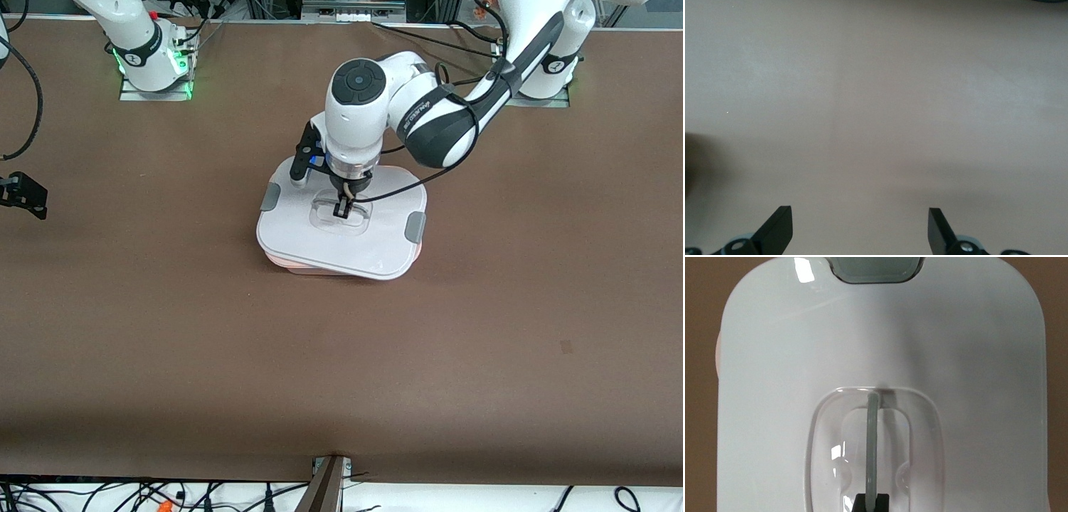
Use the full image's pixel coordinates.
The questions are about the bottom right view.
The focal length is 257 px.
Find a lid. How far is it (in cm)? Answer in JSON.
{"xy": [761, 417], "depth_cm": 21.8}
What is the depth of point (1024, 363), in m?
0.199
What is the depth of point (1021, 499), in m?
0.199
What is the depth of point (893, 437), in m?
0.209
